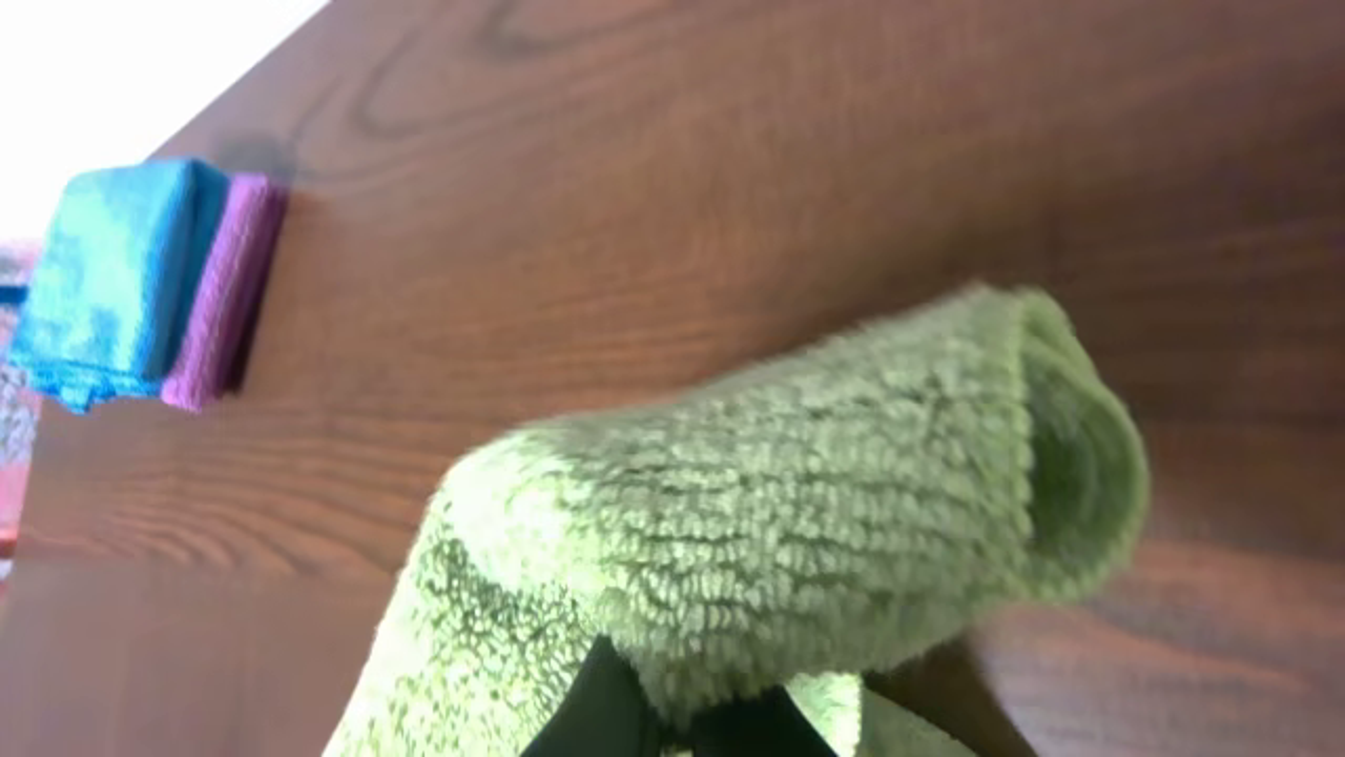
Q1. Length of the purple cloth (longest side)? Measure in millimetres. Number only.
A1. 141

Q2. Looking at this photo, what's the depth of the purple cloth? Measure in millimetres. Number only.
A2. 401

